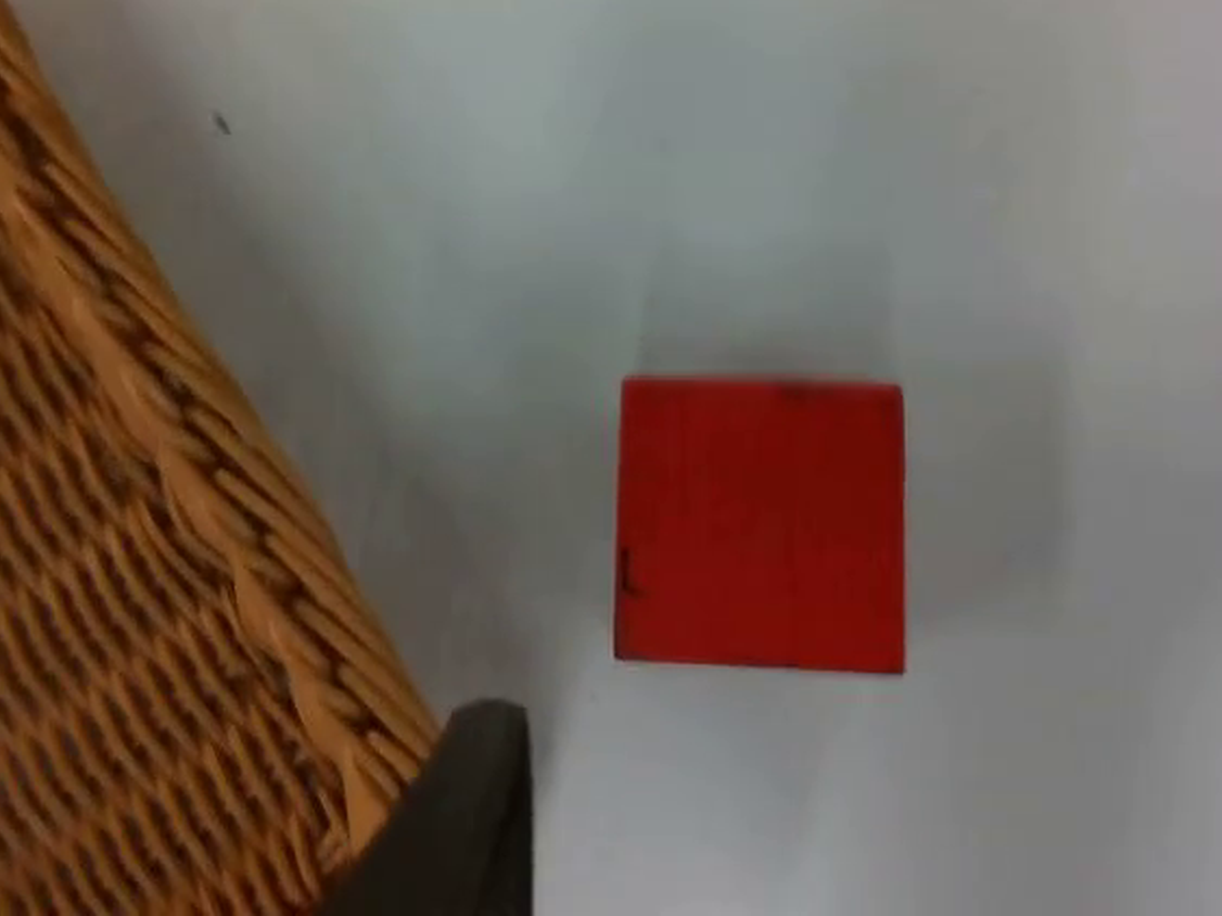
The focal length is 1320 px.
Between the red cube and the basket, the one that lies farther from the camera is the basket.
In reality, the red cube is 5 cm wide.
